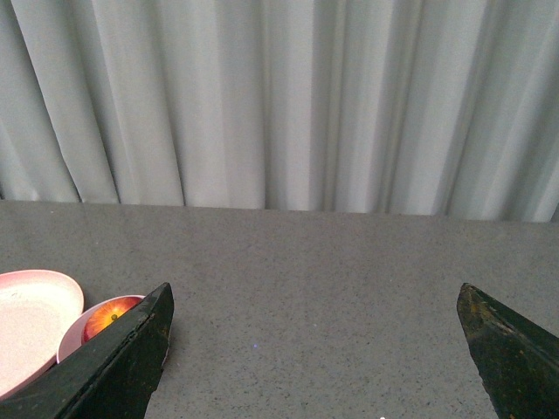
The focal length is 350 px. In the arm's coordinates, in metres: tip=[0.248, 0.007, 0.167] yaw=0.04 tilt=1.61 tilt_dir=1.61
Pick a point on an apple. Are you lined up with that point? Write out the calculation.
Apple: pixel (113, 309)
Spot straight below the gripper: below the image
Error right in the image ≈ -0.203 m
Error up in the image ≈ 0.219 m
Image right, in the arm's axes = (cos(yaw), sin(yaw)) = (cos(0.04), sin(0.04)) = (0.999, 0.040)
Image up, in the arm's axes = (-sin(yaw), cos(yaw)) = (-0.040, 0.999)
Move = error right × image right + error up × image up = -0.203 × (0.999, 0.040) + 0.219 × (-0.040, 0.999) = (-0.212, 0.211) m
New position = tip + move = (0.248, 0.007) + (-0.212, 0.211) = (0.036, 0.218) m
Length of the move = √((-0.212)² + 0.211²) = 0.299 m
Lined up (within 0.02 m)? 0.299 ≥ 0.02, so no
